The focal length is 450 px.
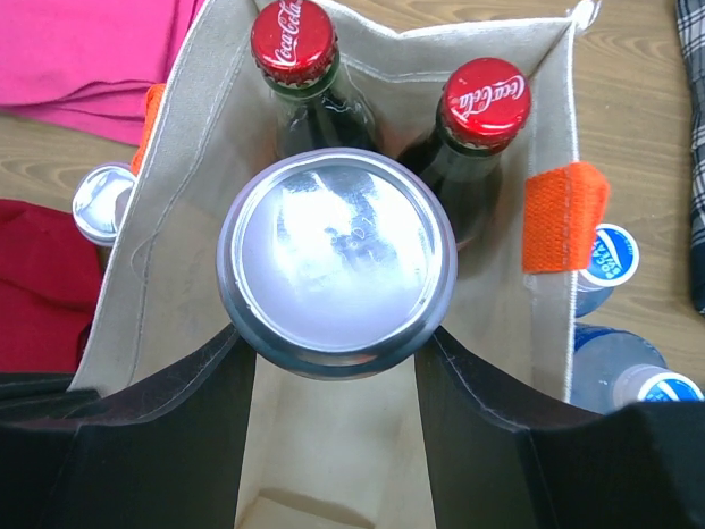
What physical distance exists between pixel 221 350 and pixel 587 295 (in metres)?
0.200

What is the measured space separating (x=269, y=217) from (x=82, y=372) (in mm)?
116

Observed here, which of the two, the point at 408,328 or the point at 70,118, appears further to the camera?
the point at 70,118

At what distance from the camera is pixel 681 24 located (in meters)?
0.413

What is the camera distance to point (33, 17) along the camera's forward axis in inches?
16.98

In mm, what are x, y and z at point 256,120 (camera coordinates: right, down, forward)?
(-49, -72, 225)

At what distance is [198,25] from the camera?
0.174 meters

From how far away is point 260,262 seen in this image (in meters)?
0.107

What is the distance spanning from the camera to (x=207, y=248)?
0.234 meters

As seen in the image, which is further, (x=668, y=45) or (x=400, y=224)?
(x=668, y=45)

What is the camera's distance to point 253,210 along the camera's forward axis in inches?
4.31

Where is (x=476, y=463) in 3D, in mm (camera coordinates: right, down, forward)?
(21, 33, 74)

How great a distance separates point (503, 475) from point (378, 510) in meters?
0.377

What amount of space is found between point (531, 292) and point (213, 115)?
6.04 inches

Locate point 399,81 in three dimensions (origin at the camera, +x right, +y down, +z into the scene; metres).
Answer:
(0.020, -0.078, 0.189)

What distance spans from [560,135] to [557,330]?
0.071 m

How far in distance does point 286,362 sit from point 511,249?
0.476 feet

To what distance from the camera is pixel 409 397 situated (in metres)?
0.397

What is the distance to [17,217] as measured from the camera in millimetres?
411

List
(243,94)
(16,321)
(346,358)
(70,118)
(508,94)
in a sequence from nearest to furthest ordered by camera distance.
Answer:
(346,358), (508,94), (243,94), (16,321), (70,118)

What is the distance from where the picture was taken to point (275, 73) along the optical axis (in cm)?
14.1

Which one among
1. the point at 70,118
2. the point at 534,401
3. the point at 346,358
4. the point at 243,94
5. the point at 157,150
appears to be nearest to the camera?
the point at 534,401

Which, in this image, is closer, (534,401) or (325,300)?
(534,401)
